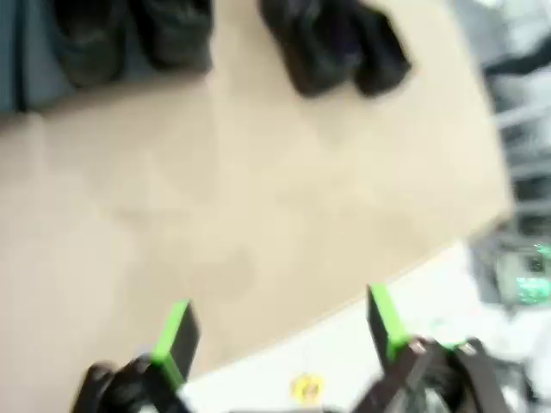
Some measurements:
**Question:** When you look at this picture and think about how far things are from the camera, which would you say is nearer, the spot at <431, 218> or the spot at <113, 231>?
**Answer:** spot at <113, 231>

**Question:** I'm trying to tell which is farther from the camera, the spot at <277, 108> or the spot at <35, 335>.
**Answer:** spot at <277, 108>

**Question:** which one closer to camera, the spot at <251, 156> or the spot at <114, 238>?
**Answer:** spot at <114, 238>

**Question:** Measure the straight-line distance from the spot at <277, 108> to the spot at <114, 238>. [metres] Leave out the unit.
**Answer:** 0.271

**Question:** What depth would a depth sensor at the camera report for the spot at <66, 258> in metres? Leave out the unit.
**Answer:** 0.301

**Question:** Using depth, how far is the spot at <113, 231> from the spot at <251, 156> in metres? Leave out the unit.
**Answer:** 0.195

